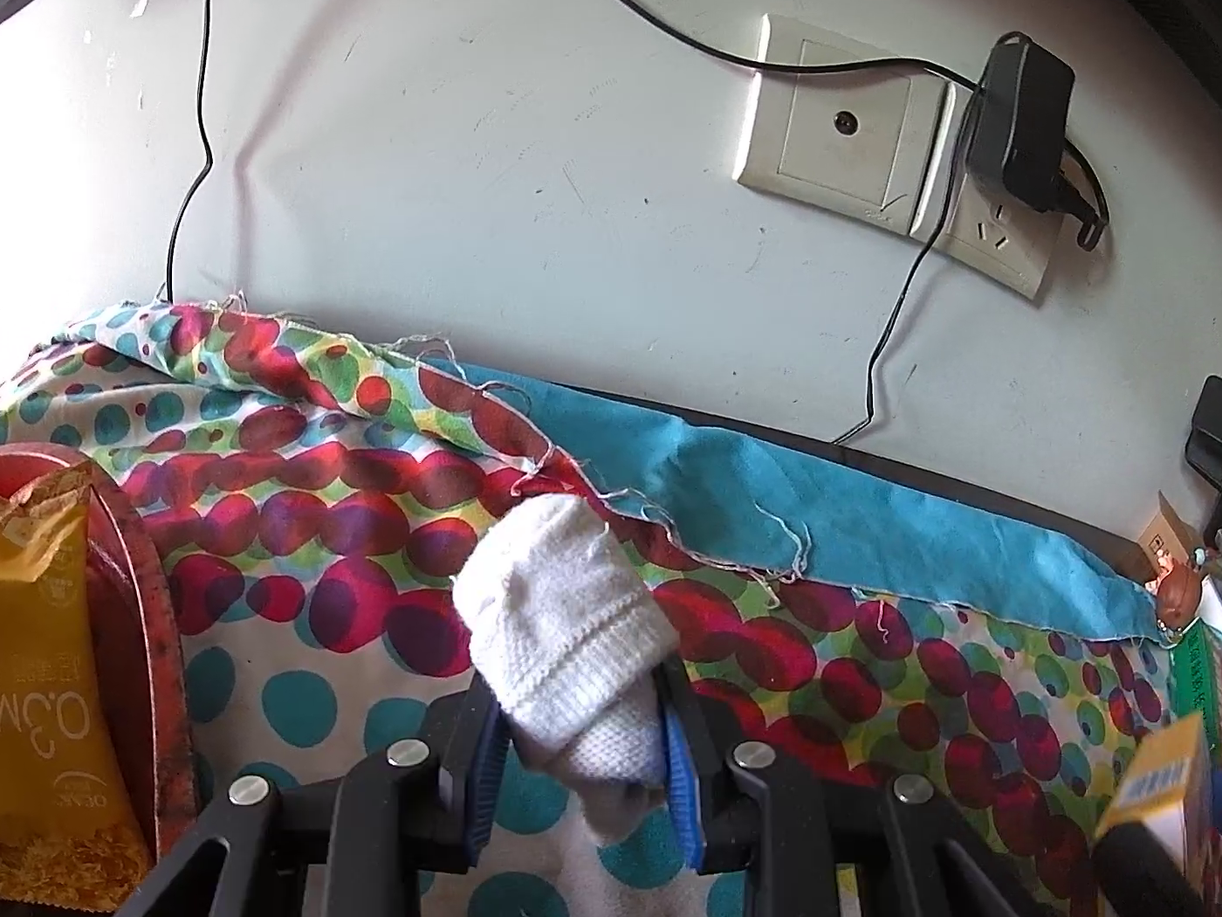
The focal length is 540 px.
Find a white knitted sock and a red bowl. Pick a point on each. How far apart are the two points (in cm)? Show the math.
White knitted sock: pixel (566, 628), depth ≈ 9.3 cm
Red bowl: pixel (130, 600), depth ≈ 10.9 cm
Offset across the image ≈ 12.3 cm
Depth offset = 10.9 - 9.3 = 1.6 cm
Distance = √(offset across the image² + depth offset²) = √(12.3² + 1.6²) = 12.4 cm
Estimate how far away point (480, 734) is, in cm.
8.4
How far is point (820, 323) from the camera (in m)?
0.231
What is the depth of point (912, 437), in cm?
25.9
